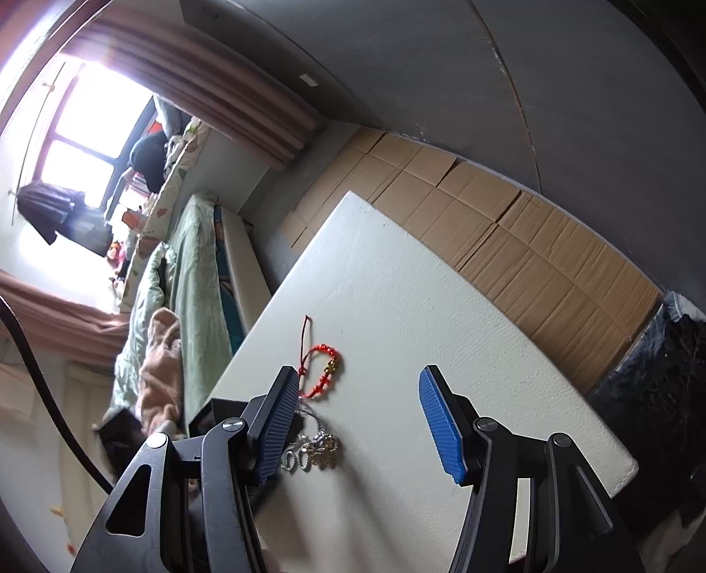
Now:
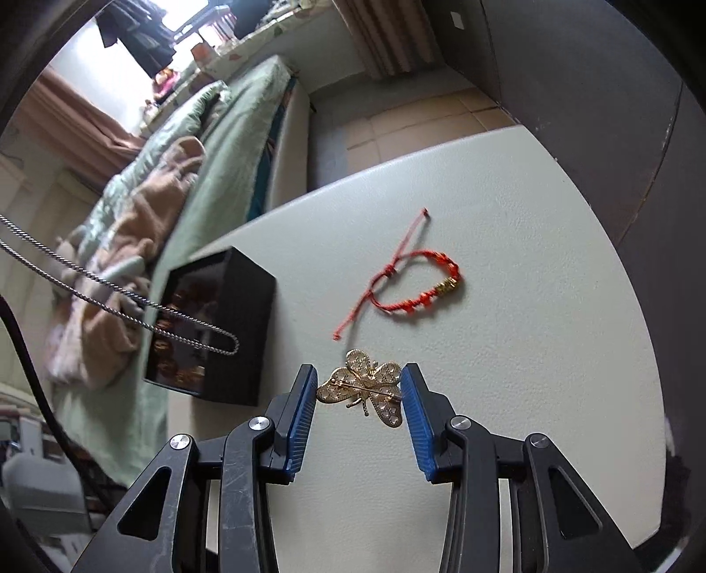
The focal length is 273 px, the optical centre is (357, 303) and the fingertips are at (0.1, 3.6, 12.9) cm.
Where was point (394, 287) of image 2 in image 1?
[308, 380]
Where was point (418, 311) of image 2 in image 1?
[325, 389]
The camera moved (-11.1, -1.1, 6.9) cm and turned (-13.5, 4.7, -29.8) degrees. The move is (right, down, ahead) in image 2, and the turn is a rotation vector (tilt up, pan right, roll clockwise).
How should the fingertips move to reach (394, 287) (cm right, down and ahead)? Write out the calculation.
In image 1: (308, 380)
Lens distortion: small
Without the rotation = (308, 380) rotated by (13.5, -4.7, 29.8) degrees = (271, 278)
Disparity in x = 271 − 394 = -123 px
Pixels from centre = 271 − 357 = -86 px
Depth = (focal length × move right − pixels from centre × move ahead) / disparity = (273 × (-11.1) − (-86) × 6.9) / (-123) = (-3030.3 − (-593.4)) / (-123) = -2436.9 / (-123) = 19.8 cm
Right of the camera = (x − centre x) × depth / focal length = (394 − 357) × 19.8 / 273 = 2.7 cm
Down from the camera = (y − centre y) × depth / focal length = (287 − 303) × 19.8 / 273 = -1.2 cm
Offset = (right, down, depth) − fingertips = (2.7, -1.2, 19.8) − (0.1, 3.6, 12.9) = (2.6, -4.8, 6.9) cm
Would the fingertips close on that exact spot? no
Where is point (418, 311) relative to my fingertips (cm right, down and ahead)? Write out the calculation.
In image 1: (325, 389)
Lens distortion: small
Without the rotation = (325, 389) rotated by (13.5, -4.7, 29.8) degrees = (283, 294)
Disparity in x = 283 − 418 = -135 px
Pixels from centre = 283 − 357 = -74 px
Depth = (focal length × move right − pixels from centre × move ahead) / disparity = (273 × (-11.1) − (-74) × 6.9) / (-135) = (-3030.3 − (-510.6)) / (-135) = -2519.7 / (-135) = 18.7 cm
Right of the camera = (x − centre x) × depth / focal length = (418 − 357) × 18.7 / 273 = 4.2 cm
Down from the camera = (y − centre y) × depth / focal length = (311 − 303) × 18.7 / 273 = 0.5 cm
Offset = (right, down, depth) − fingertips = (4.2, 0.5, 18.7) − (0.1, 3.6, 12.9) = (4.1, -3.1, 5.8) cm
Would the fingertips close on that exact spot? no
